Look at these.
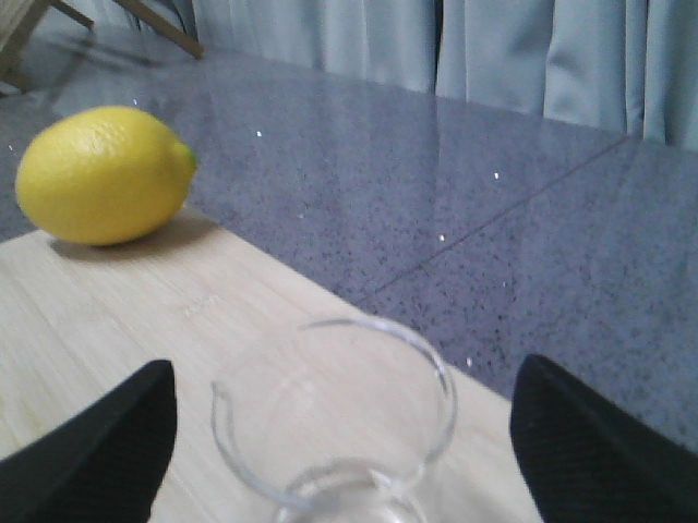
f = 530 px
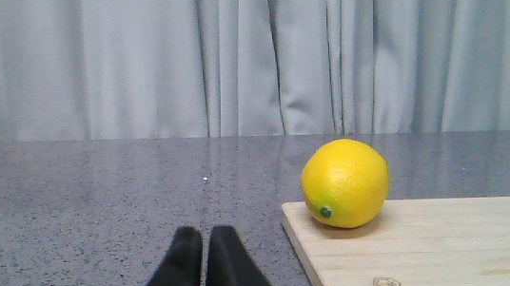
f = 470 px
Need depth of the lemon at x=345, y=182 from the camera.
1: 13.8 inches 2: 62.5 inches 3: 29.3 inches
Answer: 1
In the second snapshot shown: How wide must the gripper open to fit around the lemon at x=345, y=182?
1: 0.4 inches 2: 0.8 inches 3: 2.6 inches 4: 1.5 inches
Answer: 3
